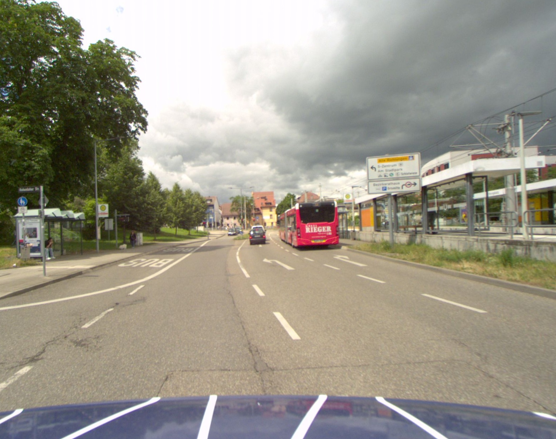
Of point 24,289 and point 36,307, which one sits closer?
point 36,307

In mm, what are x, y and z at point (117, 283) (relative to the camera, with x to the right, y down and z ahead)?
(-5750, 2262, 10581)

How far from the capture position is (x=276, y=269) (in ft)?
46.4

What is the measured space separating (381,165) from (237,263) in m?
8.83

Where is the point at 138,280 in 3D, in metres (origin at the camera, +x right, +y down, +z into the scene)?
(-5.15, 2.24, 10.97)

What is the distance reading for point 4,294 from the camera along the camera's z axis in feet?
24.5

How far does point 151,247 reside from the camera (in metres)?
28.3

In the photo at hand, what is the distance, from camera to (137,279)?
11.4 metres

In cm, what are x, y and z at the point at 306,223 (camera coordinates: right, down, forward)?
(150, 31, 2068)

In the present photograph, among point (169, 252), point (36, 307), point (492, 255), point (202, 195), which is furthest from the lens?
point (202, 195)

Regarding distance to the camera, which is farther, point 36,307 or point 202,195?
point 202,195

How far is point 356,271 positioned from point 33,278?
11.7m

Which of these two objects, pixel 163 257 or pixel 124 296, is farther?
pixel 163 257

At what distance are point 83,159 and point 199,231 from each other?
145 feet

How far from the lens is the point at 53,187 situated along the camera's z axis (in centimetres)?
2236

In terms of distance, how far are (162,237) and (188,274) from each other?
3662 centimetres

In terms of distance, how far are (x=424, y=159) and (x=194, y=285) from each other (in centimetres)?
1315

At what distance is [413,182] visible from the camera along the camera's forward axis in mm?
17672

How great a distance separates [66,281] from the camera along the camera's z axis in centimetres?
999

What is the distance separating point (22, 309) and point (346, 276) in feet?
31.7

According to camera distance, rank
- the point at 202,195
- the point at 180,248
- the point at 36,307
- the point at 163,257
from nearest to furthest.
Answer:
the point at 36,307 < the point at 163,257 < the point at 180,248 < the point at 202,195

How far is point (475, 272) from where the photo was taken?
10.9 metres

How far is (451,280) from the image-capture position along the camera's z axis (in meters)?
9.86
